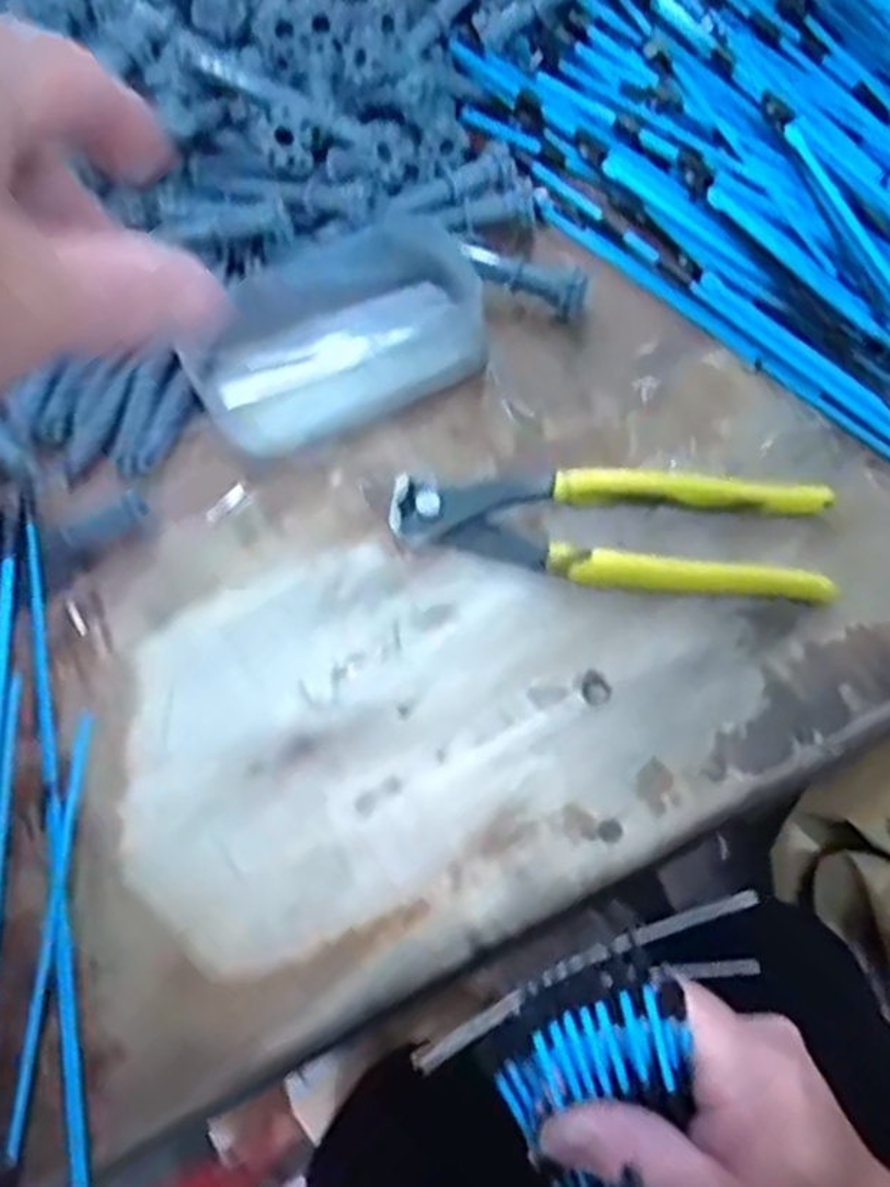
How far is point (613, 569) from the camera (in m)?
0.37
